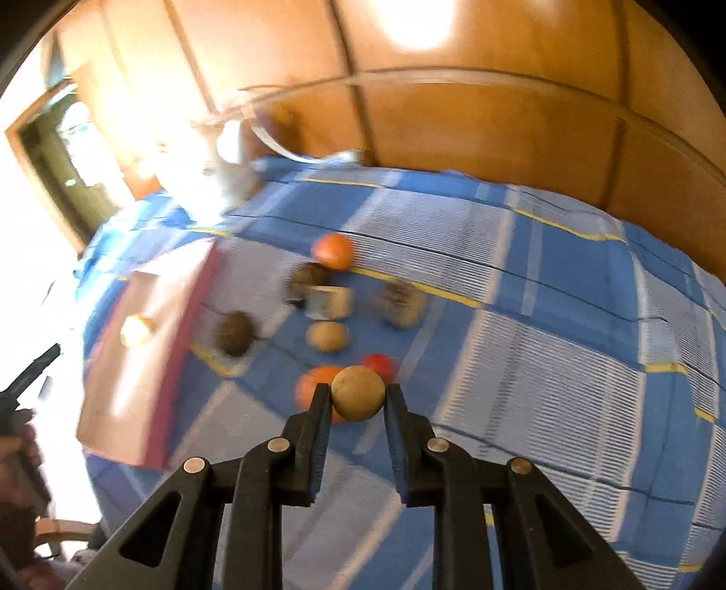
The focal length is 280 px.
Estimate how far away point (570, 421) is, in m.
0.153
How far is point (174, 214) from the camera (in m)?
0.505
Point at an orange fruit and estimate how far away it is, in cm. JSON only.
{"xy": [331, 250], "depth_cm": 26.8}
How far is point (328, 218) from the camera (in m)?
0.345
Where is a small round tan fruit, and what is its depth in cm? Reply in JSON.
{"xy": [356, 390], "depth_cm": 10.7}
